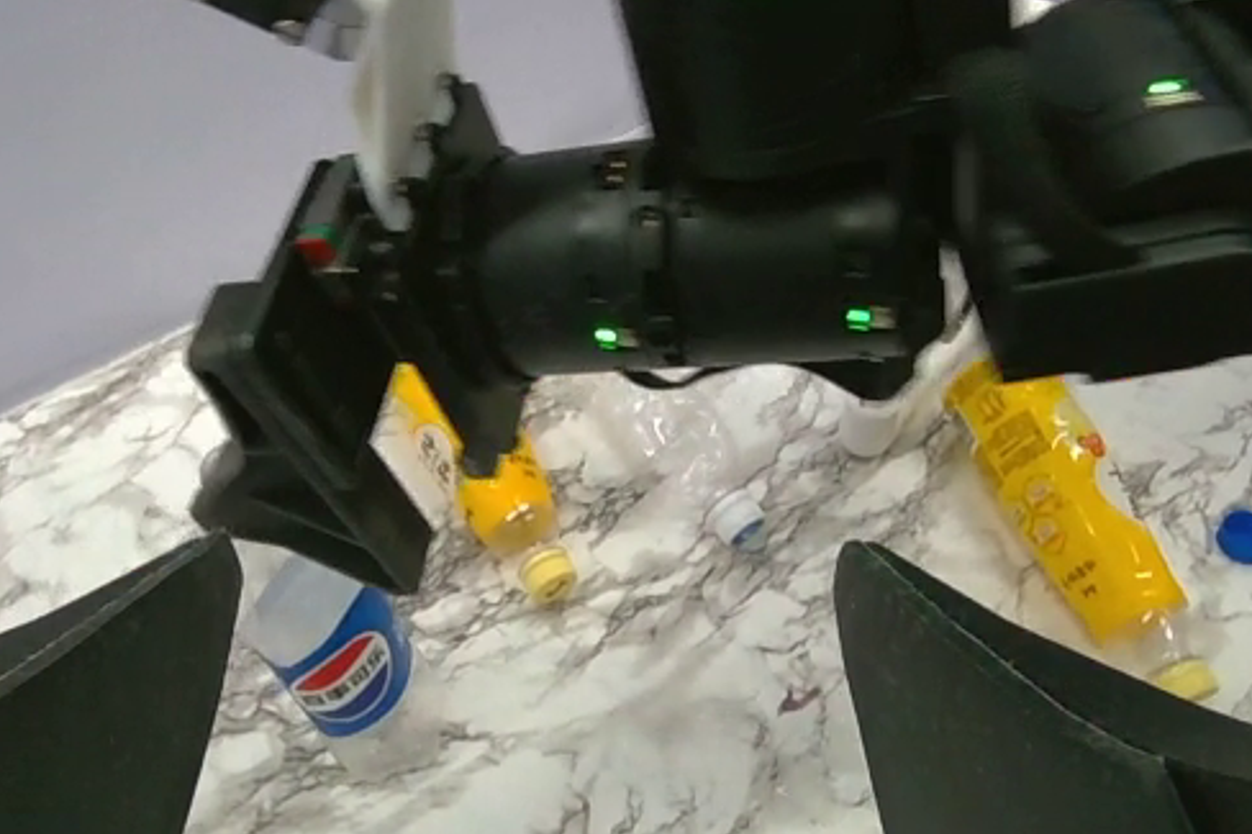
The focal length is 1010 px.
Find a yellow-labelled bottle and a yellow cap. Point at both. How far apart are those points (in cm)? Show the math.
Yellow-labelled bottle: at (1037, 447), depth ≈ 56.0 cm
Yellow cap: at (547, 570), depth ≈ 57.6 cm
Gap across the image ≈ 28.3 cm
Depth gap = 57.6 - 56.0 = 1.6 cm
Straight-line distance = √(gap across the image² + depth gap²) = √(28.3² + 1.6²) = 28.3 cm
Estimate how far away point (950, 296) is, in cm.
23.2
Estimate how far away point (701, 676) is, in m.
0.56
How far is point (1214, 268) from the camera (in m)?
0.18
